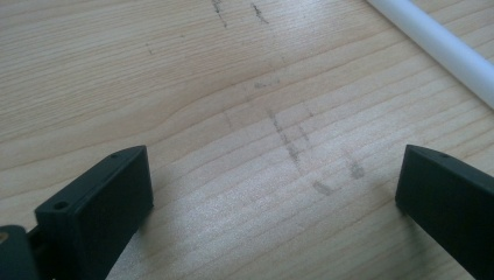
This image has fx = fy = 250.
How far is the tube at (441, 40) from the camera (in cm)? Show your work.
Actual span ~ 1.7 cm
Endpoints: (430, 54), (450, 31)
Apparent span = sqrt((450 - 430)**2 + (54 - 31)**2) = 30 px
Distance from the camera = focal length * actual span / apparent span = 250 * 1.7 / 30 = 14.2 cm
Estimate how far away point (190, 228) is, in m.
0.097
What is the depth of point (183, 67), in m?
0.130
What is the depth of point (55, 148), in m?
0.110
